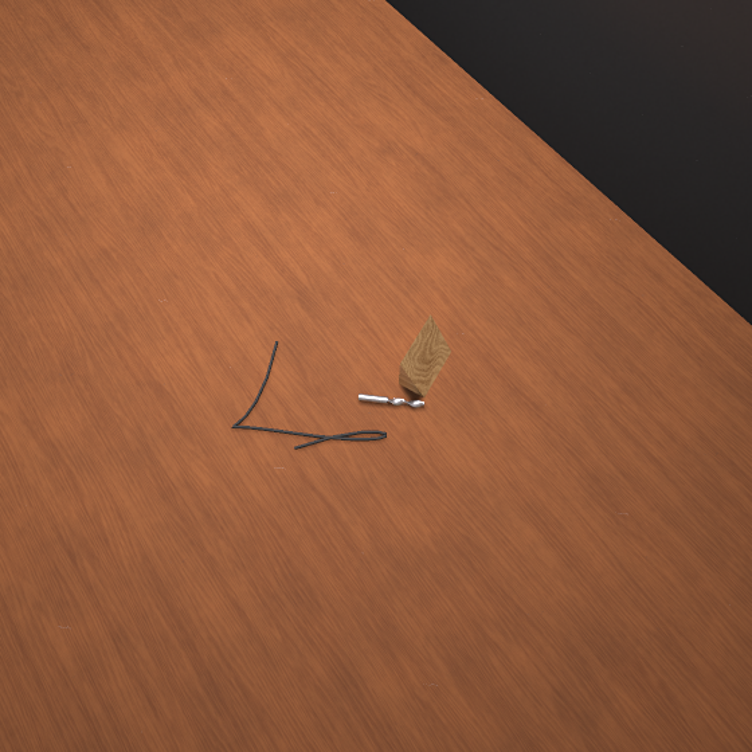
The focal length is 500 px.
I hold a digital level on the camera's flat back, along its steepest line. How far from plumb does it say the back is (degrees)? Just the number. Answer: 71
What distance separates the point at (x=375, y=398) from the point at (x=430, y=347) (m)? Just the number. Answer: 0.079
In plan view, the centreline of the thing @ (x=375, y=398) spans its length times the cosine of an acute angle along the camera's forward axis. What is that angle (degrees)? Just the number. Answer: 79
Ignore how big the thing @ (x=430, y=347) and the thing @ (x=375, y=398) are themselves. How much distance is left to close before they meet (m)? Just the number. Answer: 0.007
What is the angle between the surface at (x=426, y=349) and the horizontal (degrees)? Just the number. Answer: 62
